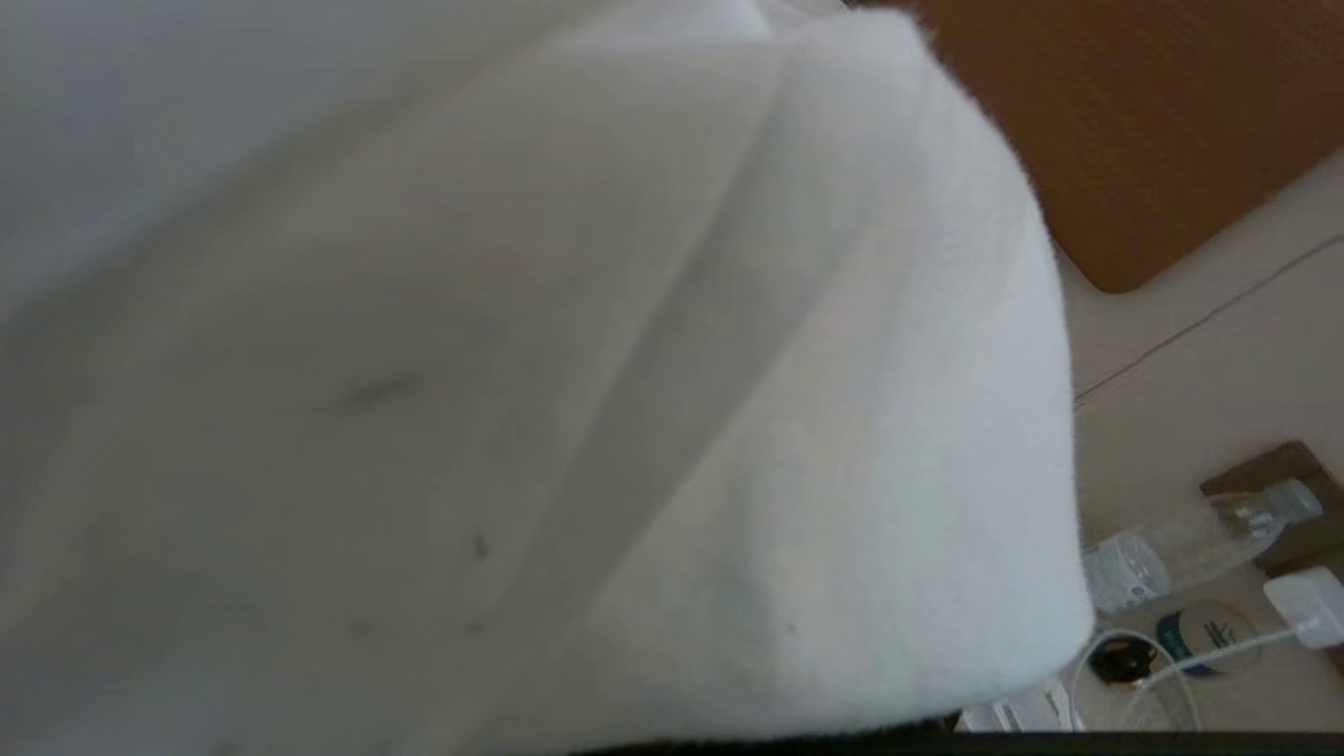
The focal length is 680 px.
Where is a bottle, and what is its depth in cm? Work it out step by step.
Position in the image: (1198, 542)
Endpoints: (1186, 503), (1216, 576)
Size in pixels = sqrt((1216 - 1186)**2 + (576 - 503)**2) = 79 px
True size ~ 8.0 cm
Distance = focal length * true size / size in pixels = 680 * 8.0 / 79 = 68.9 cm
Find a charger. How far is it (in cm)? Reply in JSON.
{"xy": [1302, 604], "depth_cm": 62.8}
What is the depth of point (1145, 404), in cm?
76.8
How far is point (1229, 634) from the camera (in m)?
0.76
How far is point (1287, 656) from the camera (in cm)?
72.0
